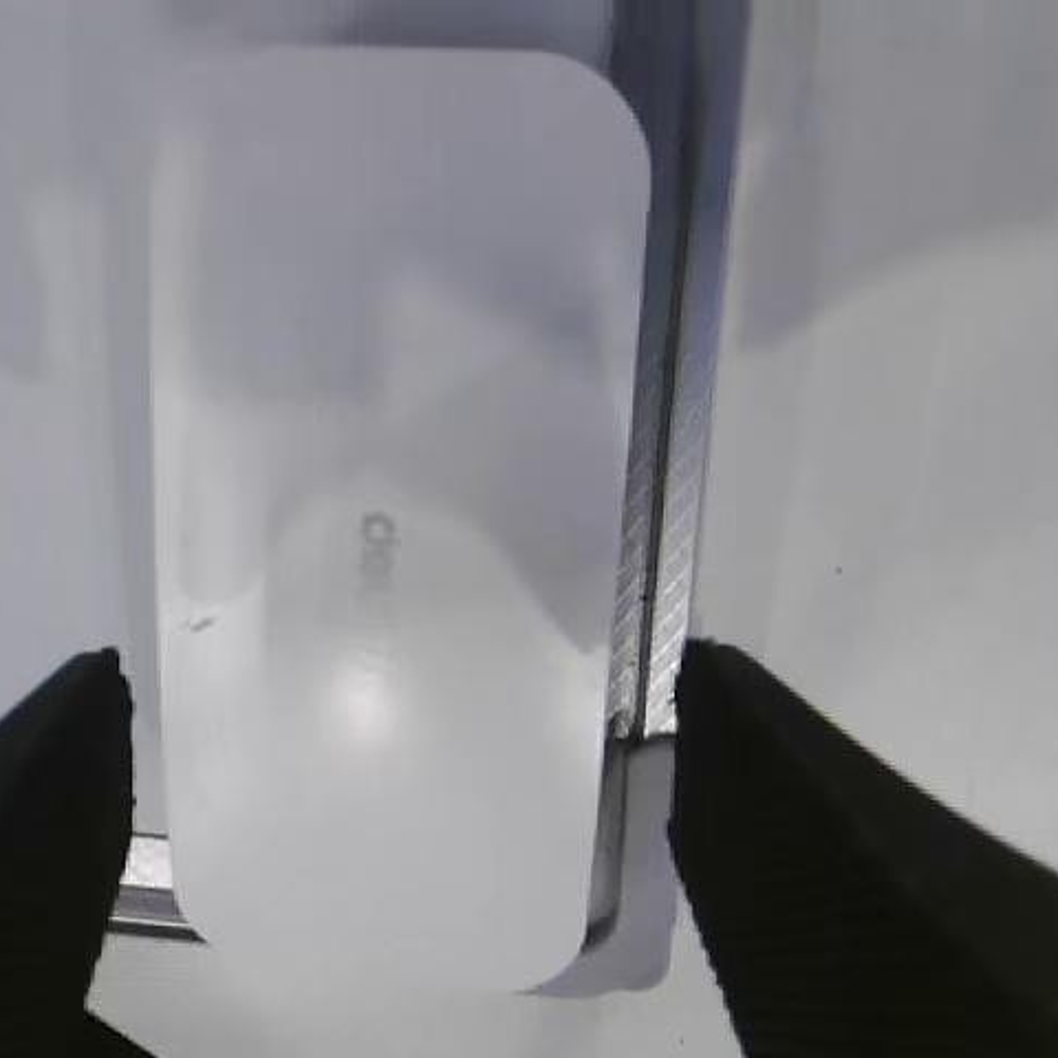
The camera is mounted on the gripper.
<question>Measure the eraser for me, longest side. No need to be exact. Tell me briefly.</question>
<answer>Approximately 14 centimetres.</answer>
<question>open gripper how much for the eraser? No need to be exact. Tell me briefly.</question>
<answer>It's about 7 centimetres across.</answer>
